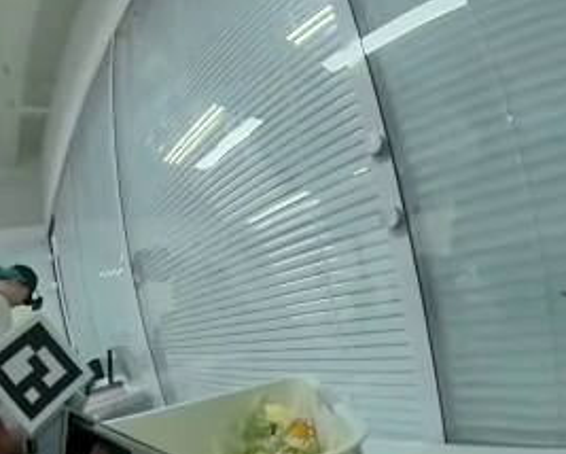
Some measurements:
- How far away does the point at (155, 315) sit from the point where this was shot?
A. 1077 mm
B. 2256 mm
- A
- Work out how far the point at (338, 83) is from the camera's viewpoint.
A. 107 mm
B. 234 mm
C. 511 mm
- C
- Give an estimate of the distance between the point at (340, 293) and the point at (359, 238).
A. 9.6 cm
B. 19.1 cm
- A
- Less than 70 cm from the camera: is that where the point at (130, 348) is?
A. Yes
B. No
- B
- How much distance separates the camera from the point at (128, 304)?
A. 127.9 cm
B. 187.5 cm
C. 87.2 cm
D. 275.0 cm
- A
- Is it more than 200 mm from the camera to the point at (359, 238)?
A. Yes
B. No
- A
